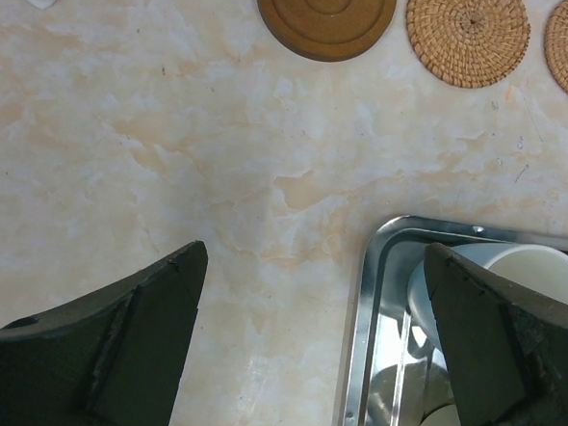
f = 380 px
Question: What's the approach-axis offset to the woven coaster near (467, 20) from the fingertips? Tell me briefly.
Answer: About 0.231 m along the axis.

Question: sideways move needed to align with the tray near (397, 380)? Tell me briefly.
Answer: Roughly 0.064 m to the right for the tray.

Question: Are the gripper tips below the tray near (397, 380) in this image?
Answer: No.

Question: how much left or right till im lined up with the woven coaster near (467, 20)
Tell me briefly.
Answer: About 0.123 m to the right, I think.

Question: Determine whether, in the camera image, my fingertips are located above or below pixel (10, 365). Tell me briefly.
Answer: In the camera image, the fingertips are above pixel (10, 365).

